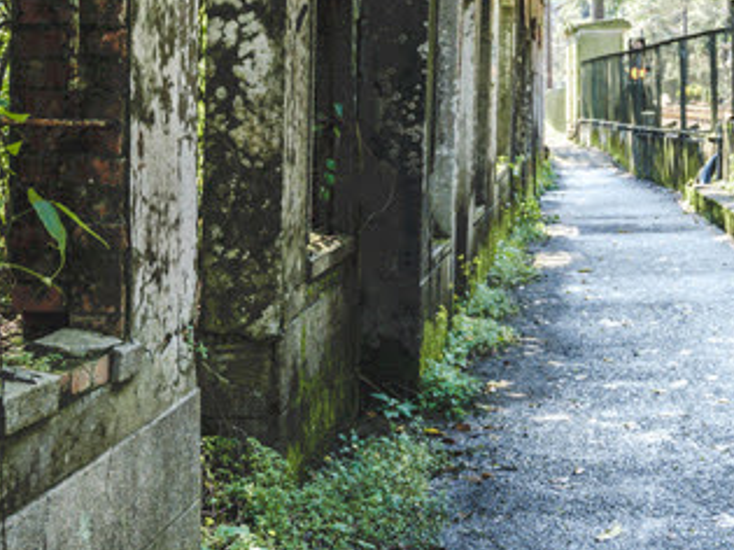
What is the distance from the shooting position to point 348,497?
415 cm

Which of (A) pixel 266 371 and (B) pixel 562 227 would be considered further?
(B) pixel 562 227

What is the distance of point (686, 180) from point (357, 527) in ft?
38.3

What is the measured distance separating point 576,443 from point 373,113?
179cm

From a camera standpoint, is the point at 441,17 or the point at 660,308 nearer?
the point at 441,17

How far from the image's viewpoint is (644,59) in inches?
731

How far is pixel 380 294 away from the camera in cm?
542

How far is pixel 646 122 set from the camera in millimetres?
18185

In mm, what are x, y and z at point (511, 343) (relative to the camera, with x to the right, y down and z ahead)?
(881, 409, 6876)

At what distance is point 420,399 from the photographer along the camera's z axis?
5.49m

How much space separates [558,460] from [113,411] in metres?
2.49

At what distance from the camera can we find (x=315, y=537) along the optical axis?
380cm

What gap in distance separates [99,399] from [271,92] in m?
1.57

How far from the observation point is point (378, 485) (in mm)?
4263

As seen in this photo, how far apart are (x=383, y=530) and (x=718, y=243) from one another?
7.23 m

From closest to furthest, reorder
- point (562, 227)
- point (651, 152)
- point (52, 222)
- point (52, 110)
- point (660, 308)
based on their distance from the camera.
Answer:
point (52, 222) < point (52, 110) < point (660, 308) < point (562, 227) < point (651, 152)

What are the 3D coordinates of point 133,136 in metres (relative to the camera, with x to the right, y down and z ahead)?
(-0.54, -0.33, 2.73)

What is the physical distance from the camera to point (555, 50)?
237 feet

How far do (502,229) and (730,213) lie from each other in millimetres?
2195

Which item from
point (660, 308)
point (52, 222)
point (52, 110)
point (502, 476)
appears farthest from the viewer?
point (660, 308)

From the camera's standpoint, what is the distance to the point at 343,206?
212 inches

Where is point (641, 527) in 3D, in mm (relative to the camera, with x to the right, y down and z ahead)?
(959, 871, 3972)

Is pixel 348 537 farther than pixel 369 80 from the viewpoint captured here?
No
